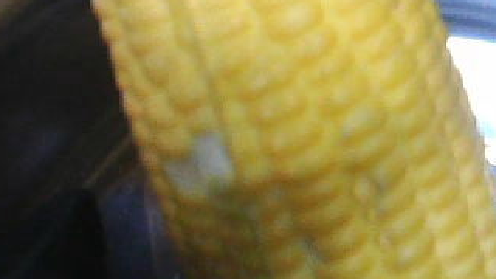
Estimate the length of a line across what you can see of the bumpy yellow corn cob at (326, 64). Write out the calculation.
Actual span: about 4.5 cm
Edges: (132, 128), (442, 26)
Apparent span = sqrt((442 - 132)^2 + (128 - 26)^2) = 326 px
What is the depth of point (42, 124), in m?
0.14
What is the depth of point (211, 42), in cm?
9.4
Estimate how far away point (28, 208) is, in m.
0.14
